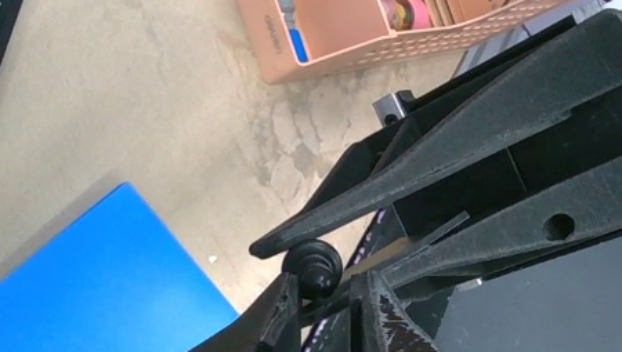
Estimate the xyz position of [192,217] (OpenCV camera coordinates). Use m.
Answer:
(-0.079, 0.028, 0.414)

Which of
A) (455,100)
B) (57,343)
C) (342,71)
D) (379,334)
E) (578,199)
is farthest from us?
(342,71)

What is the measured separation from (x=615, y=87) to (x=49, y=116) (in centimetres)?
31.7

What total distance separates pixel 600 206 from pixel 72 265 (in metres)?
0.281

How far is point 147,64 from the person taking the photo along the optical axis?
1.382ft

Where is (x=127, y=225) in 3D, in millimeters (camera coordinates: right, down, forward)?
(-108, 30, 363)

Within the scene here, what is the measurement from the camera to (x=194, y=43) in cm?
45.1

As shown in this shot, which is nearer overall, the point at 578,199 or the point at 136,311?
the point at 578,199

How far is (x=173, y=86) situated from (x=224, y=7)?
0.090 meters

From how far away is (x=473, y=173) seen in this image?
0.191 meters

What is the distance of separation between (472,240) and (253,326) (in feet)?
0.267

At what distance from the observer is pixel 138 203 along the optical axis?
14.55 inches

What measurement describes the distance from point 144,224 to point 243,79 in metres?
0.157

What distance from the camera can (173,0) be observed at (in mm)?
450

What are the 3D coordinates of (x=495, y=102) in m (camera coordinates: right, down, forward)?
(0.053, -0.021, 0.167)

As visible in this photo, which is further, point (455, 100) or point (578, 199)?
point (455, 100)

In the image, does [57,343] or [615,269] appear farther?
[615,269]

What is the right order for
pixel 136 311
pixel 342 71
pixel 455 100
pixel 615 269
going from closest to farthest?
pixel 455 100 → pixel 136 311 → pixel 342 71 → pixel 615 269

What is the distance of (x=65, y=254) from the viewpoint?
34.0 cm

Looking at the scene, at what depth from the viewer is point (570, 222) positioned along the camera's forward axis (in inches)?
6.52

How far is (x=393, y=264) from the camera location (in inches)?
6.38

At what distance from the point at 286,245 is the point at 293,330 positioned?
39mm

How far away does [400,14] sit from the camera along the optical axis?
557mm
